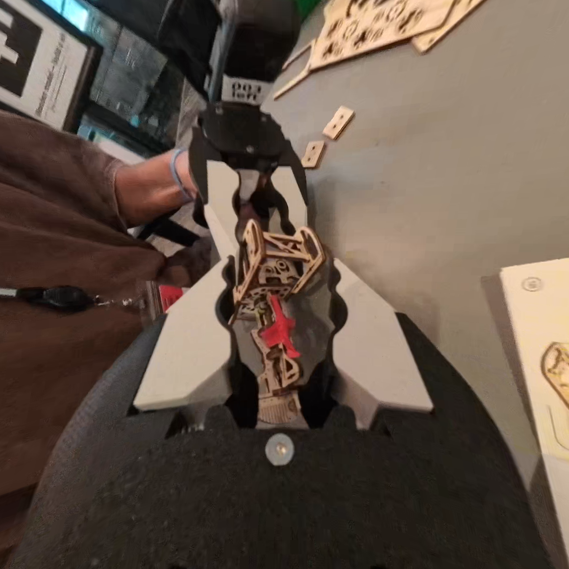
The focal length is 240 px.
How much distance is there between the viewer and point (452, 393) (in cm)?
6.4

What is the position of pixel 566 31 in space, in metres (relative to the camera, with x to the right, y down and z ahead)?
(0.171, -0.154, 0.145)

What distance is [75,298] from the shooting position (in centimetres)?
24.3

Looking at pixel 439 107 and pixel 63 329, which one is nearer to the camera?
pixel 439 107

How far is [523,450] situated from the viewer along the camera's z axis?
0.387 ft

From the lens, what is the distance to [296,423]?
207 mm

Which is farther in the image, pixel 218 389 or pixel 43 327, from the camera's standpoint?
pixel 43 327

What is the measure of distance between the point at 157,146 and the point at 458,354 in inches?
30.62

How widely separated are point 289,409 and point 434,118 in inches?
9.59

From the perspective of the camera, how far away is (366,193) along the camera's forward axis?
0.702 feet

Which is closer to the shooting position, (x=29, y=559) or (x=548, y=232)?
(x=29, y=559)

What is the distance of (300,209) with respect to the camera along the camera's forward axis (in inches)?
8.32

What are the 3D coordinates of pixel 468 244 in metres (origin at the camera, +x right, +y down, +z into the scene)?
(0.118, -0.025, 0.153)

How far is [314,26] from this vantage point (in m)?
0.33

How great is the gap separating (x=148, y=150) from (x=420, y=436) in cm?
80.6

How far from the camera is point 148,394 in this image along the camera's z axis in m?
0.06

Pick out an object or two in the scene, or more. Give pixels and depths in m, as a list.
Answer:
- grey table [431, 185]: 0.178 m
- printed sheet [538, 338]: 0.116 m

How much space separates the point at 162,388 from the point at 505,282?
6.76 inches
